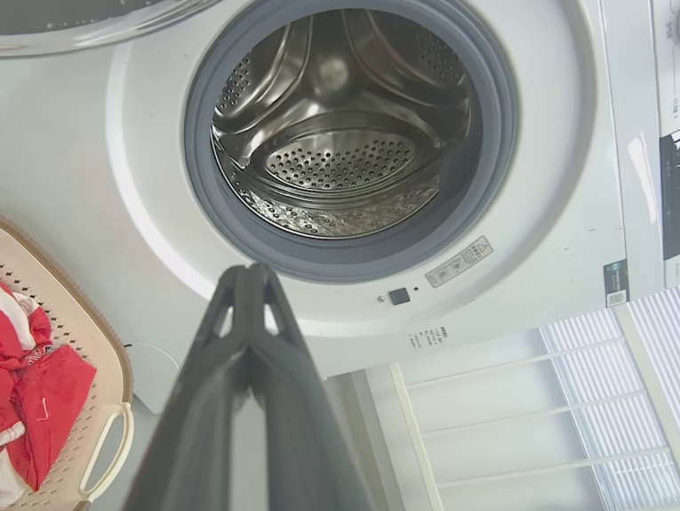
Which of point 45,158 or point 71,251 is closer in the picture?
point 45,158

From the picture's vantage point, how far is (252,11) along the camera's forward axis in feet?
1.269

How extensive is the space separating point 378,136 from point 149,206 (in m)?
0.491

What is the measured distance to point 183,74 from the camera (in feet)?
1.365

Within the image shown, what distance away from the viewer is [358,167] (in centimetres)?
85.8

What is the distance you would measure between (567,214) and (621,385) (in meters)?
1.605

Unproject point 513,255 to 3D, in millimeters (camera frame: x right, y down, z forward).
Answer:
(195, -1, 538)

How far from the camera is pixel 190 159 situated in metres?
0.465

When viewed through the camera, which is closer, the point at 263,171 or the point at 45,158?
the point at 45,158

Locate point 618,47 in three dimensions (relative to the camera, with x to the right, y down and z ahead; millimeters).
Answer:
(238, -180, 407)

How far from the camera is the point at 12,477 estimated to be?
1.364ft

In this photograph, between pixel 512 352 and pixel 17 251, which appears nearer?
pixel 17 251

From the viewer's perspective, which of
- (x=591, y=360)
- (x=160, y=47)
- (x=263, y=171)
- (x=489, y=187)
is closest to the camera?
(x=160, y=47)

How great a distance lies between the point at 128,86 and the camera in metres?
0.417

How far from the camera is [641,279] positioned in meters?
0.552

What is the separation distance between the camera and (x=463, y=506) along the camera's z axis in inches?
74.80

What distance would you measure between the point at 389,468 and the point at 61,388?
69.34 inches

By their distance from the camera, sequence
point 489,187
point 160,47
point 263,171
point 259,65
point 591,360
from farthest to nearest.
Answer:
point 591,360
point 263,171
point 259,65
point 489,187
point 160,47

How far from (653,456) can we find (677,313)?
1.714 ft

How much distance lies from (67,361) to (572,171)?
2.003 ft

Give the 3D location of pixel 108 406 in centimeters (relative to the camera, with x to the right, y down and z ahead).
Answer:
(-28.2, 18.5, 49.7)

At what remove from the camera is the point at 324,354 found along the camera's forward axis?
0.610 m

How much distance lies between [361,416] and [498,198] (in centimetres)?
156.2
